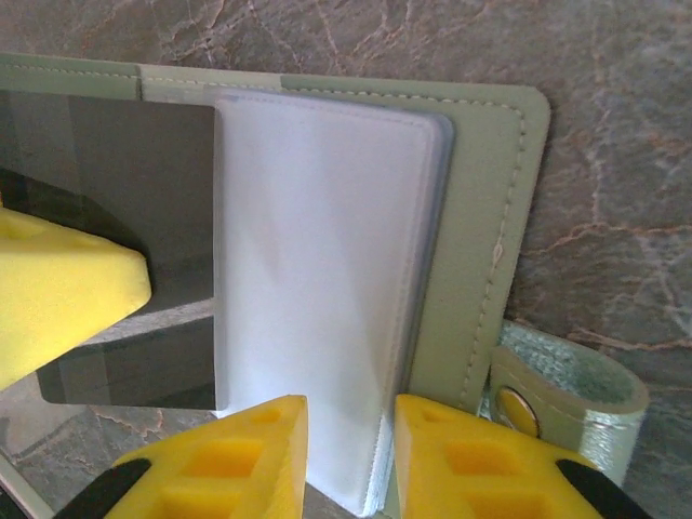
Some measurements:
Measured in 3D, the distance from the surface at (x=254, y=362) to the surface at (x=590, y=106) is nine centimetres.
Of the surface at (x=21, y=449) and the surface at (x=393, y=235), the shallower in depth is the surface at (x=393, y=235).
The actual distance between the surface at (x=353, y=120) and the surface at (x=186, y=283) is close to six centimetres.
Relative to the camera, the surface at (x=186, y=283) is deeper than the surface at (x=353, y=120) by three centimetres.
